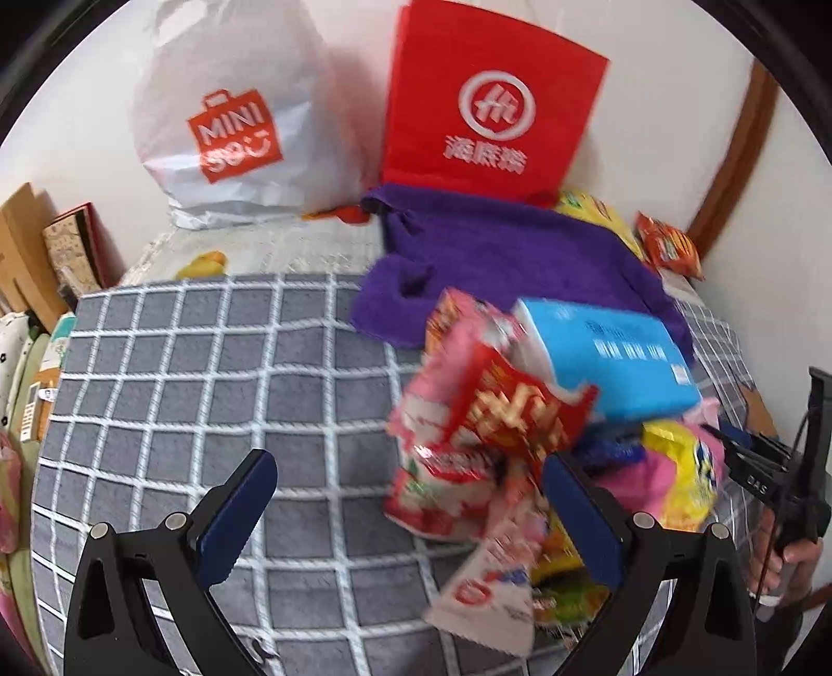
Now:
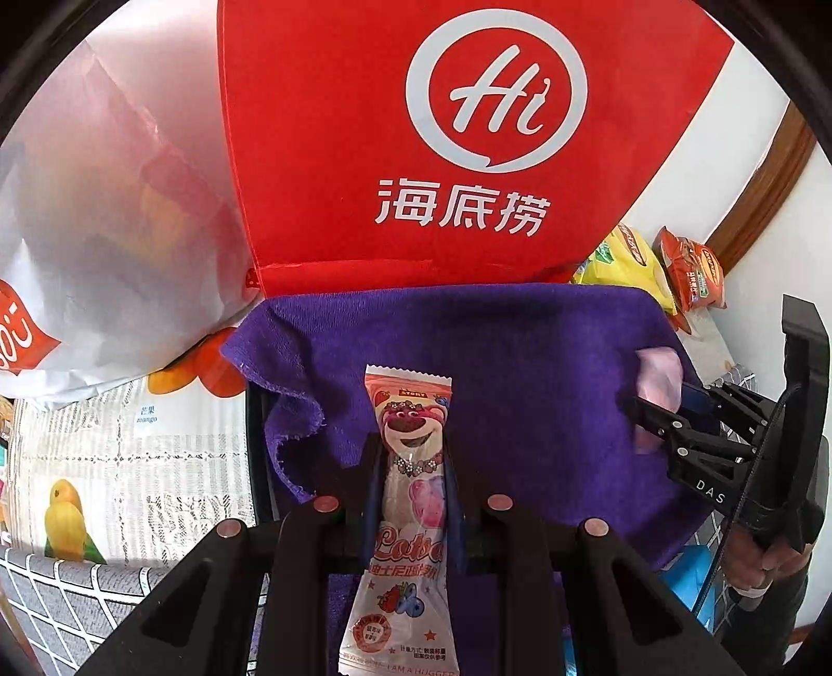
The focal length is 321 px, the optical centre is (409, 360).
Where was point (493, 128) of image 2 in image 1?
[495, 119]
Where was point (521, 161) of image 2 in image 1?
[508, 135]
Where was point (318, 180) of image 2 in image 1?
[425, 132]
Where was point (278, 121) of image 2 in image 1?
[415, 105]
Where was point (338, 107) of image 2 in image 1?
[437, 105]
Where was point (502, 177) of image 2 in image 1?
[500, 142]
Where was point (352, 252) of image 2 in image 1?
[433, 169]
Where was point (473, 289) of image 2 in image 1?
[491, 198]
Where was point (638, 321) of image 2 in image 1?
[602, 243]
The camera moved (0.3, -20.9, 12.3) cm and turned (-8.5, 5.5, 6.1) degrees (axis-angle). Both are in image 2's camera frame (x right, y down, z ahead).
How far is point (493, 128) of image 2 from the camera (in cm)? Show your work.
Match in image 1: (495, 119)
Lens distortion: too large to triangulate
Estimated depth: about 10.9 cm
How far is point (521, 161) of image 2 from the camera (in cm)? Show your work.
Match in image 1: (508, 135)
Lens distortion: too large to triangulate
Estimated depth: about 12.6 cm
